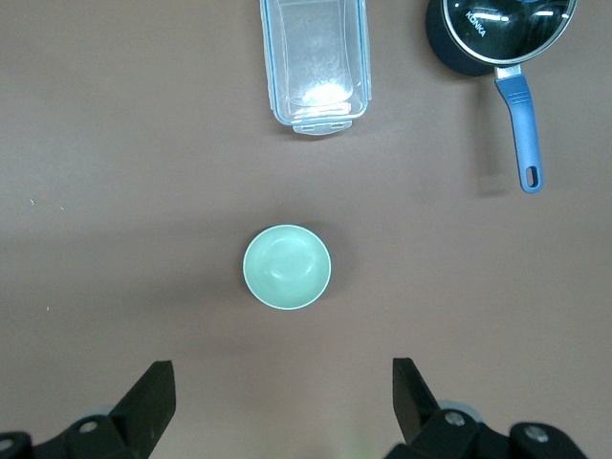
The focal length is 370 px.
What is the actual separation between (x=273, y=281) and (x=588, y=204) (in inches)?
20.97

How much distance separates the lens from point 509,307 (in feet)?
2.073

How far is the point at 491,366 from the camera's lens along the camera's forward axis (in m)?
0.649

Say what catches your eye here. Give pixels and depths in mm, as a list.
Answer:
- green bowl (287,267): 613 mm

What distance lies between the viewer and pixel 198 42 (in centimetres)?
55.7

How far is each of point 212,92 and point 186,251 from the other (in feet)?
0.844

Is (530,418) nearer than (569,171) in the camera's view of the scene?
No

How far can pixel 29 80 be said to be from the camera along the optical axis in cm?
56.7

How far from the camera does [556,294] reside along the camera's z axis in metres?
0.627

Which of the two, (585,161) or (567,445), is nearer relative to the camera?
(567,445)

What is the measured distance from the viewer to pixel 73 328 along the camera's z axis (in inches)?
24.96

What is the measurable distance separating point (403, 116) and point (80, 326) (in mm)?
645

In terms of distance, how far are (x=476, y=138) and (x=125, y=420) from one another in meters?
0.607

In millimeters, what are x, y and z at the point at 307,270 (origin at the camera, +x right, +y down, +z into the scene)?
(-2, 65, 612)

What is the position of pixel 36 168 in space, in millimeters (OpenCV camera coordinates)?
(-437, -100, 589)

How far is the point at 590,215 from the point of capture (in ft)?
1.979

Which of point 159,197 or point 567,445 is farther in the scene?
point 159,197

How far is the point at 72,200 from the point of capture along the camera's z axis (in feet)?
1.965
